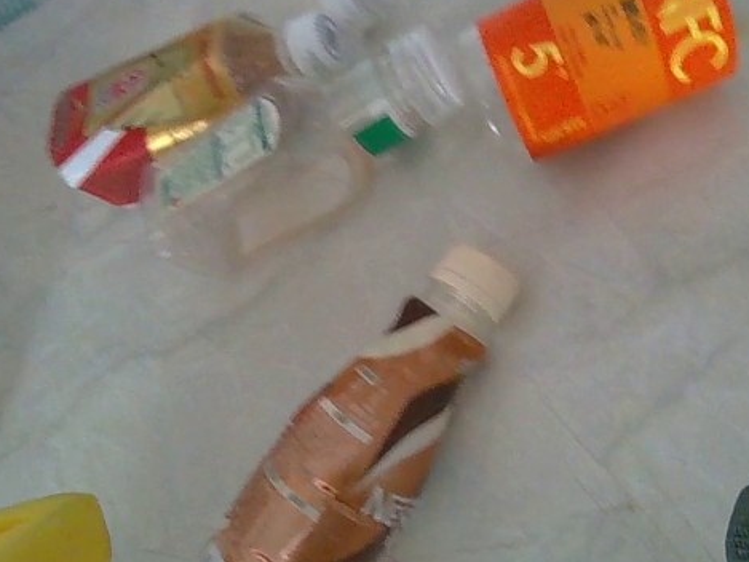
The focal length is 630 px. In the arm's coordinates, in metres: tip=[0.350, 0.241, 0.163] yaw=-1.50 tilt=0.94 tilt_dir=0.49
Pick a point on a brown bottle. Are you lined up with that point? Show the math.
Brown bottle: pixel (350, 492)
Spot straight below the gripper: (629, 525)
Gap right in the picture: about -0.079 m
Gap up in the picture: about 0.012 m
Picture right, in the arm's axes = (cos(yaw), sin(yaw)) = (cos(-1.50), sin(-1.50)) = (0.071, -0.997)
Picture up, in the arm's axes = (-sin(yaw), cos(yaw)) = (0.997, 0.071)
Move = gap right * picture right + gap up * picture up = -0.079 * (0.071, -0.997) + 0.012 * (0.997, 0.071) = (0.006, 0.080) m
Target = tip + move = (0.350, 0.241) + (0.006, 0.080) = (0.356, 0.321) m
Length of the move = sqrt(0.006^2 + 0.080^2) = 0.080 m
Lined up (within 0.02 m)? 0.080 >= 0.02, so no
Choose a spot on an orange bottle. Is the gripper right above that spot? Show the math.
Orange bottle: pixel (607, 39)
Spot straight below the gripper: (629, 525)
Gap right in the picture: about 0.026 m, ignoring height (the point only appears left of the landing spot because of the viewpoint)
Gap up in the picture: about 0.150 m
Picture right, in the arm's axes = (cos(yaw), sin(yaw)) = (cos(-1.50), sin(-1.50)) = (0.071, -0.997)
Picture up, in the arm's axes = (-sin(yaw), cos(yaw)) = (0.997, 0.071)
Move = gap right * picture right + gap up * picture up = 0.026 * (0.071, -0.997) + 0.150 * (0.997, 0.071) = (0.151, -0.015) m
Target = tip + move = (0.350, 0.241) + (0.151, -0.015) = (0.501, 0.226) m
Length of the move = sqrt(0.151^2 + (-0.015)^2) = 0.152 m
Lined up (within 0.02 m)? 0.152 >= 0.02, so no
